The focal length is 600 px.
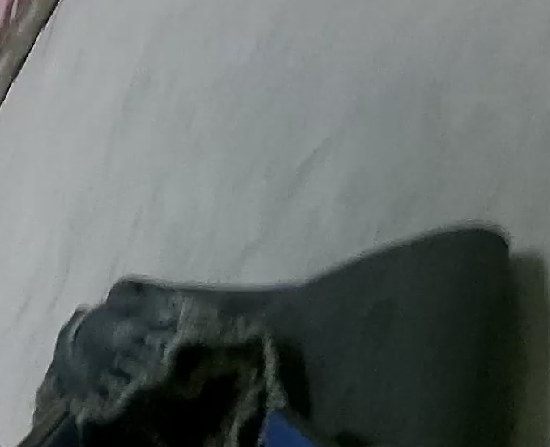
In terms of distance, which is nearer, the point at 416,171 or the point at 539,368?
the point at 539,368

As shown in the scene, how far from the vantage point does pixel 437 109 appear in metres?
0.23

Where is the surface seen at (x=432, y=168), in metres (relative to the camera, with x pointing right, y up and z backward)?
(0.059, 0.021, -0.220)

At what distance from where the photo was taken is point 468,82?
0.717ft

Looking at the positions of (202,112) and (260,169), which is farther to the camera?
(202,112)

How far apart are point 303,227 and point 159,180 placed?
0.17 metres

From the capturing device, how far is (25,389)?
0.49 metres

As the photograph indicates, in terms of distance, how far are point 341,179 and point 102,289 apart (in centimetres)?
23.6

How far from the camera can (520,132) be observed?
19.3 centimetres

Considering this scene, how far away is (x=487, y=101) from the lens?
0.21 metres

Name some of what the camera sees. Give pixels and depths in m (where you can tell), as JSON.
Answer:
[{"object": "jeans", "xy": [165, 342]}, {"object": "sheet", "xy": [408, 50], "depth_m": 0.250}]

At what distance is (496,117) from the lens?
0.667 ft

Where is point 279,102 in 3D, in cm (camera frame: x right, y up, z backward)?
(0.3, 6.4, -31.7)

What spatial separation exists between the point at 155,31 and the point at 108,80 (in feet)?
0.29

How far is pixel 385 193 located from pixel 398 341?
3.78 inches

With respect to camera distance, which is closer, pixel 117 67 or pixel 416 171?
pixel 416 171

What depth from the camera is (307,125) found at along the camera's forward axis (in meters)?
0.29

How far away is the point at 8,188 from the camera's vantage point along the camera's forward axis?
2.669ft
